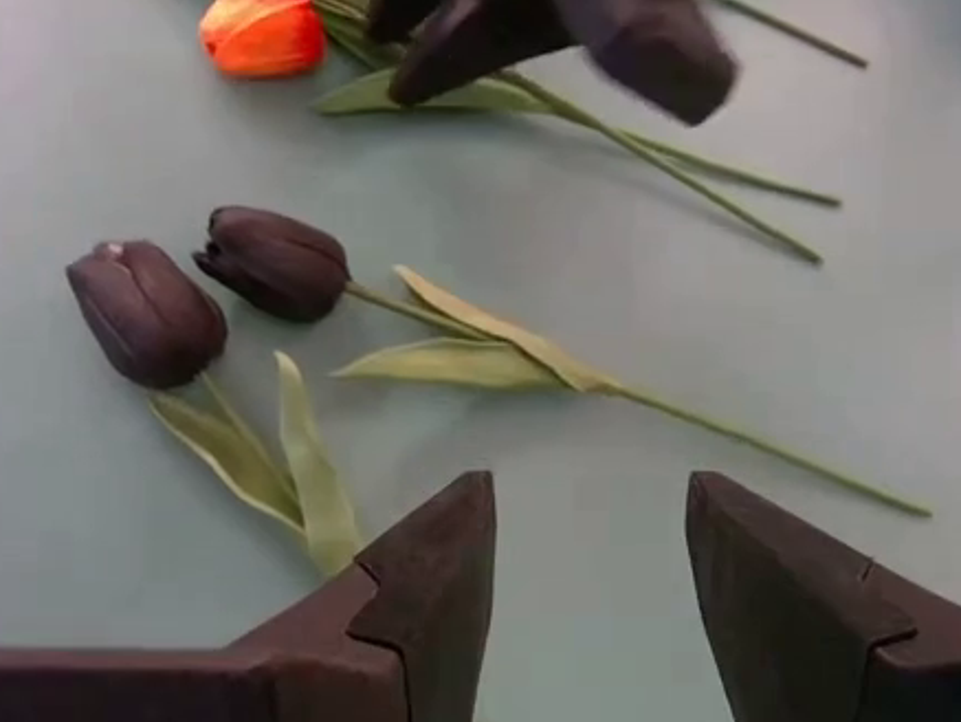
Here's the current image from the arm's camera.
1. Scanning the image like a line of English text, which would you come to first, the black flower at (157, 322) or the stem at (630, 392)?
the black flower
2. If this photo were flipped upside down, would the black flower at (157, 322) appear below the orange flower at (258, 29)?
no
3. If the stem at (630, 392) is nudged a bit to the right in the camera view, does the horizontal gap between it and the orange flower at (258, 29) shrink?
no
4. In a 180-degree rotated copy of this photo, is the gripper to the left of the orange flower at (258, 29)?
yes
